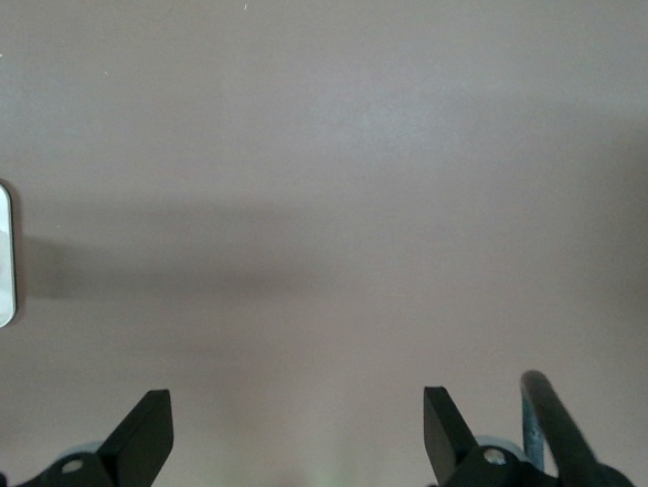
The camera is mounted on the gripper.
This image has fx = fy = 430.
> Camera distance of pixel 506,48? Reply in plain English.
In camera coordinates, pixel 506,48 has a depth of 56.4 cm.
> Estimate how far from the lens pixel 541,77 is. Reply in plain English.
The camera's distance to pixel 541,77 comes out to 57.3 cm.
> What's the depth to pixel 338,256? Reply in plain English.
Pixel 338,256 has a depth from the camera of 61.9 cm.
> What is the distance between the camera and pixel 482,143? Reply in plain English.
Looking through the camera, pixel 482,143 is about 58.9 cm away.
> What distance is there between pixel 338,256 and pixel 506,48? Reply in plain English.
The actual distance between pixel 338,256 and pixel 506,48 is close to 36.3 cm.
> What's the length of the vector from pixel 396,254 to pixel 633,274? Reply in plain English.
The vector from pixel 396,254 to pixel 633,274 has a length of 35.9 cm.
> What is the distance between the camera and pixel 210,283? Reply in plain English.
The range from the camera to pixel 210,283 is 62.4 cm.
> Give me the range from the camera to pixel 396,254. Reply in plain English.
In this image, the depth of pixel 396,254 is roughly 62.0 cm.
